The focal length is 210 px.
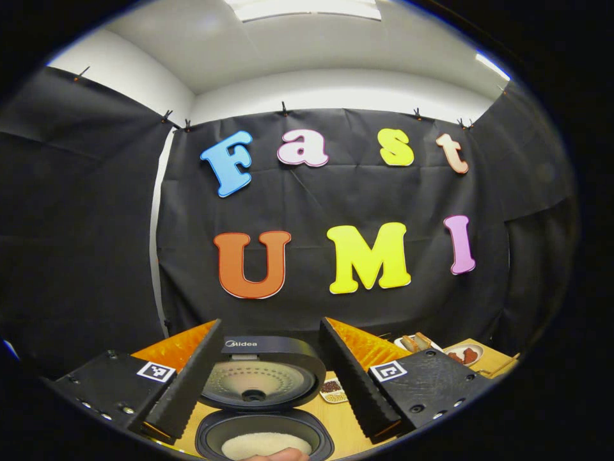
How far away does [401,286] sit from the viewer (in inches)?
27.35

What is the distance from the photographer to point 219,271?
0.703 metres

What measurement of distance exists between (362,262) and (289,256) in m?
0.268

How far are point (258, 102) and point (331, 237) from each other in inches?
42.54

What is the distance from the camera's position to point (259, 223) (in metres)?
0.750

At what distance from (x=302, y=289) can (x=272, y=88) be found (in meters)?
1.401

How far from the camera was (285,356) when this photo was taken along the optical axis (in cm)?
18.2

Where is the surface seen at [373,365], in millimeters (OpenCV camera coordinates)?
(36, 75, 77)

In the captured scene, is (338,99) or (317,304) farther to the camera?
(338,99)

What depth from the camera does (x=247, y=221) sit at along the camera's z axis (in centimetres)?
74.9

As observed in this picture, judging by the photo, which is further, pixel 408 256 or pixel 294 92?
pixel 294 92

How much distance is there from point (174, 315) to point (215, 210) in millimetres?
554

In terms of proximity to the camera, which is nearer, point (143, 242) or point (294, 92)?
point (143, 242)

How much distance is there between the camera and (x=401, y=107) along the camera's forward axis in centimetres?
85.0

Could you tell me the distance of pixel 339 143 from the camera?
2.655 ft

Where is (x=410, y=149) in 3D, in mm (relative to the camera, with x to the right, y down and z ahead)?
(494, -419, 795)

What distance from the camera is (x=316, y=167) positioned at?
78.4 centimetres
